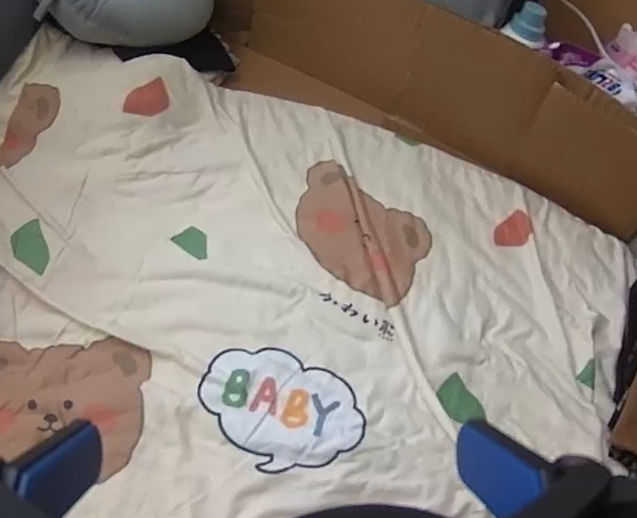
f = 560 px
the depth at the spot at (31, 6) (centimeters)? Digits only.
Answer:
70.5
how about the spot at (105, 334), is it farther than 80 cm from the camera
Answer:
no
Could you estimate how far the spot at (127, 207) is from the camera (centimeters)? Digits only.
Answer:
70.6
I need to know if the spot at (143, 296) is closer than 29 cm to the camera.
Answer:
no
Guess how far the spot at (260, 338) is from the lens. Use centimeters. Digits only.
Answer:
64.0
